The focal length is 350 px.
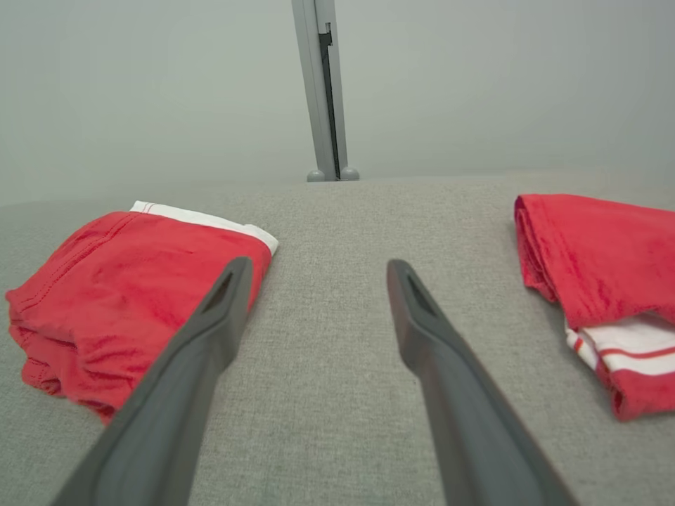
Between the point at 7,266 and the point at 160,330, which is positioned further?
the point at 7,266

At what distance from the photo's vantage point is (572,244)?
234 mm

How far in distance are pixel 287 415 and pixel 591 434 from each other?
0.500 feet

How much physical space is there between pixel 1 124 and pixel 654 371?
1.129 meters

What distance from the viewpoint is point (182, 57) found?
59.0 cm

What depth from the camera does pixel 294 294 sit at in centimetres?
25.6

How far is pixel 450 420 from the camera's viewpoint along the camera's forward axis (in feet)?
0.215

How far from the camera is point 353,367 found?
205 mm

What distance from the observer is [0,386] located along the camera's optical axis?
0.719ft

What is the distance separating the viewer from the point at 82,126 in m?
0.696

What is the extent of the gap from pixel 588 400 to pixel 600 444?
2.2 cm

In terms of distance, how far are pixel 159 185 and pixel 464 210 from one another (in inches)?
27.55

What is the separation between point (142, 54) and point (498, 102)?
24.97 inches

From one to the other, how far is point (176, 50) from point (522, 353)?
0.688 m

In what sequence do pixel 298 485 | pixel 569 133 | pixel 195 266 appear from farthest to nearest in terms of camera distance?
pixel 569 133
pixel 195 266
pixel 298 485

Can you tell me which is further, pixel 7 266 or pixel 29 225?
pixel 29 225

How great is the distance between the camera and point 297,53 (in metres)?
0.568

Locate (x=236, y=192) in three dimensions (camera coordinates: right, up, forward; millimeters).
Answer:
(-126, 77, 421)

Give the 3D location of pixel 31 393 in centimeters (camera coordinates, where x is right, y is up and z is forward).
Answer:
(-20.2, -9.3, 21.3)

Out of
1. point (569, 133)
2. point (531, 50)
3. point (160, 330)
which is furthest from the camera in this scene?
point (569, 133)

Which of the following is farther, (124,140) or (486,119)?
(124,140)

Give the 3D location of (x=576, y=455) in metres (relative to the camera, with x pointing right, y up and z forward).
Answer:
(0.112, -0.095, 0.162)

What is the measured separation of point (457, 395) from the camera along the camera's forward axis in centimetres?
6.8
